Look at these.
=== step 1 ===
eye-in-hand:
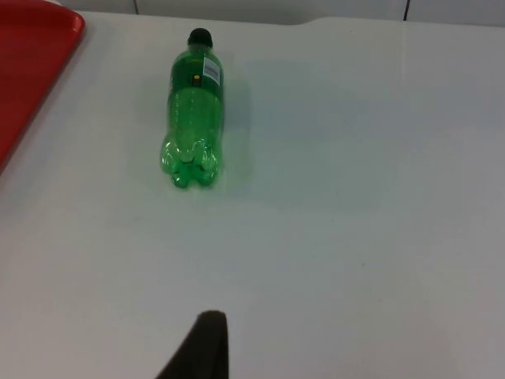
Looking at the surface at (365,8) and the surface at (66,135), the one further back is the surface at (365,8).
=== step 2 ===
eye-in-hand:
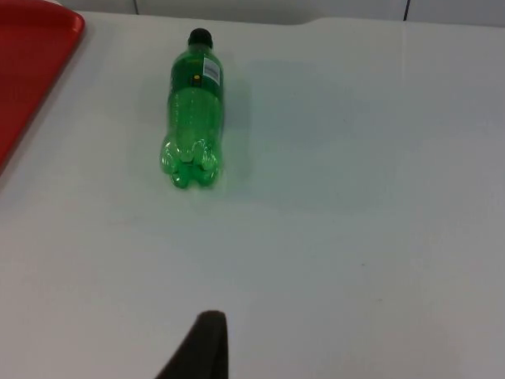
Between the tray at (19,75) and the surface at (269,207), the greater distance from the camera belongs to the tray at (19,75).
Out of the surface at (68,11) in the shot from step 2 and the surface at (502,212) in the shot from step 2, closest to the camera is the surface at (502,212) in the shot from step 2.
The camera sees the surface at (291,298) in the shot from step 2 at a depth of 0.432 m.
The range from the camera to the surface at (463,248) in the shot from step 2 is 0.463 m.
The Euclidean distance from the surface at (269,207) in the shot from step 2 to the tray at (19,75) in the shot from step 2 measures 0.387 m.
